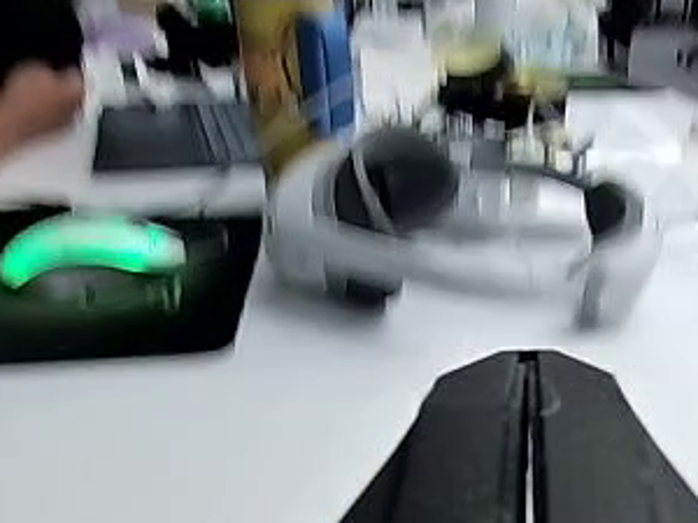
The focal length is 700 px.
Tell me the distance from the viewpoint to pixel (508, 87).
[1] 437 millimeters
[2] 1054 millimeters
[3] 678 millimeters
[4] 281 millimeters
2

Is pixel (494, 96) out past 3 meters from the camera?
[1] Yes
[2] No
2

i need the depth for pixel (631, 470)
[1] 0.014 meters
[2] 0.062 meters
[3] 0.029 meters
2

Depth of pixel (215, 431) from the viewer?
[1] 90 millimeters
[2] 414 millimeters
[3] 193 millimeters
2

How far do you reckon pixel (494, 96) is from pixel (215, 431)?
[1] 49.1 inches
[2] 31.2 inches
2

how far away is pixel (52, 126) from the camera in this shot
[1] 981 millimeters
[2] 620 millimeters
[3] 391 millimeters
1

